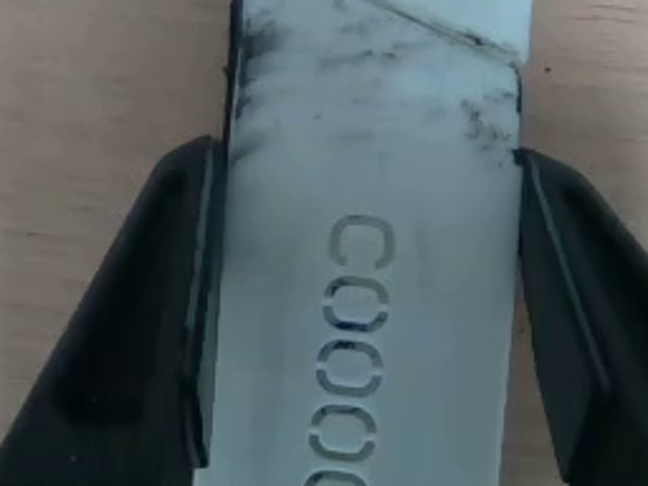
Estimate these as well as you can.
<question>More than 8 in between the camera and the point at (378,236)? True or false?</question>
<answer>false</answer>
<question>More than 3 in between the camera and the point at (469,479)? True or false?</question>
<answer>true</answer>
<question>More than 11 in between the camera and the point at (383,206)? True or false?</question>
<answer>false</answer>
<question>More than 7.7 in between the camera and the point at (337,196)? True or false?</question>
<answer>false</answer>
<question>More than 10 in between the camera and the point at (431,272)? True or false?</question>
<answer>false</answer>
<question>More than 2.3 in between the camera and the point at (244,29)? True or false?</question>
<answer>true</answer>
